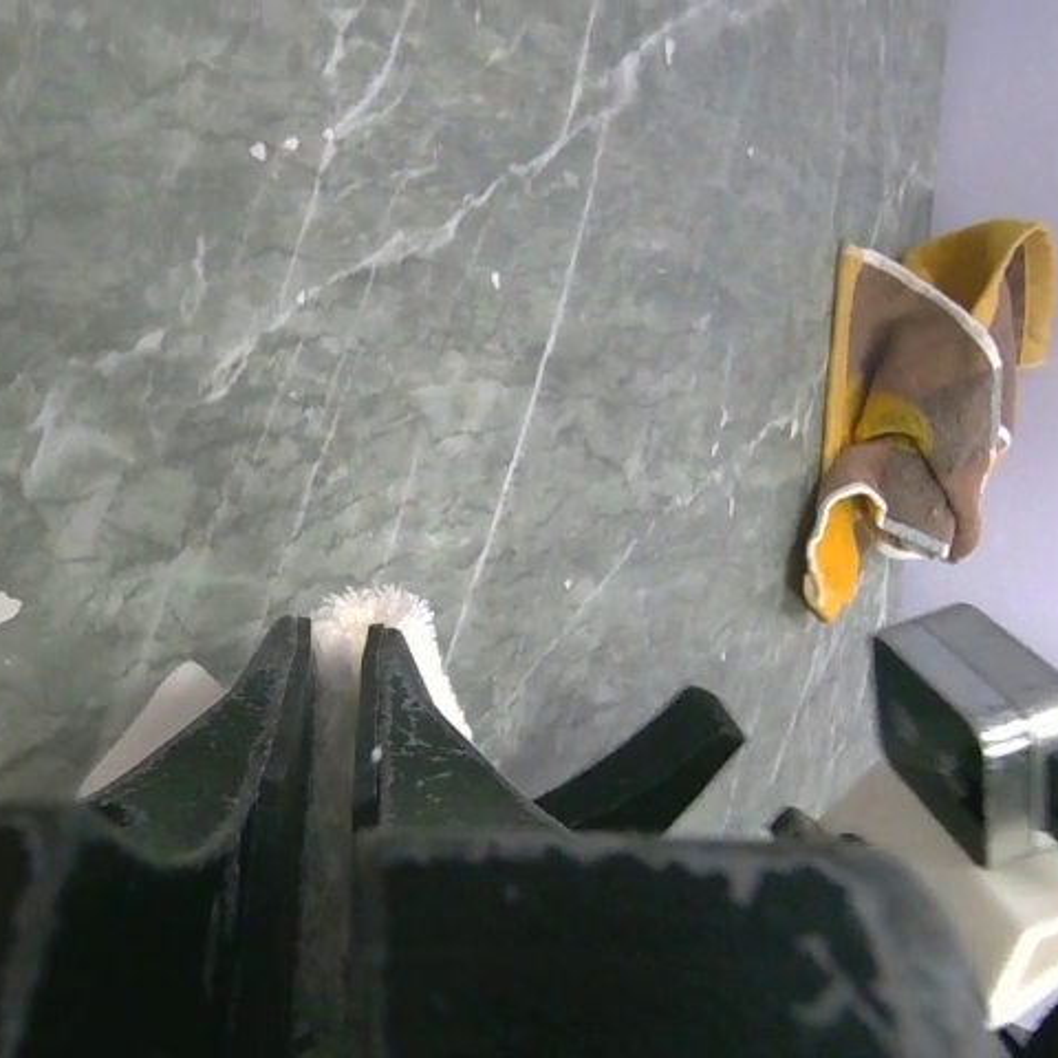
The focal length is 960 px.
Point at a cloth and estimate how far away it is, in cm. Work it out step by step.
Position in the image: (944, 309)
Edges: (828, 409), (1010, 430)
Apparent size = √((1010 - 828)² + (430 - 409)²) = 183 px
True size ≈ 9.5 cm
Depth = focal length × true size / apparent size = 960 × 9.5 / 183 = 49.8 cm
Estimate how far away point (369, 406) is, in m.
0.259
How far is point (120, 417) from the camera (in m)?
0.205
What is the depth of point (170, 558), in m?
0.217
